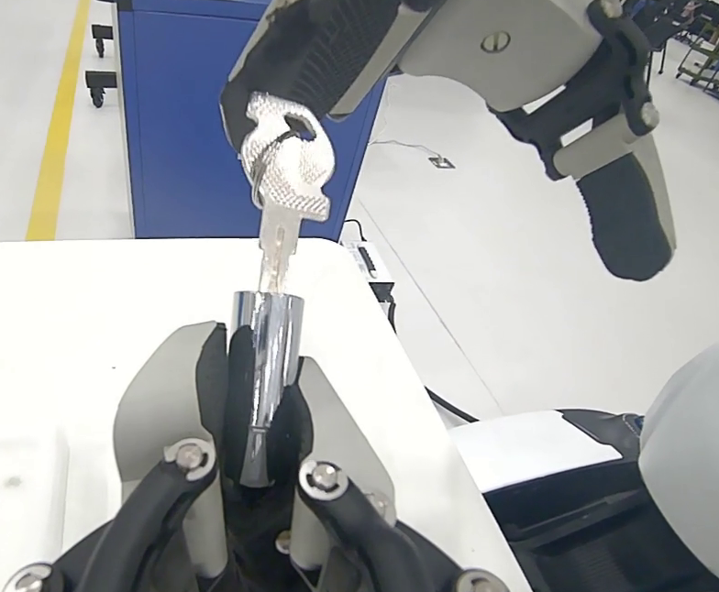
Input: camera to the key at 287,177 distance pls
Use millimetres. Format: JSON
Output: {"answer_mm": 119}
Input: Range to the point at 58,121? Use millimetres. Format: JSON
Output: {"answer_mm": 2022}
Input: What distance separates the lock at 268,350 from the camera? Use millimetres. Format: JSON
Output: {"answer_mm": 108}
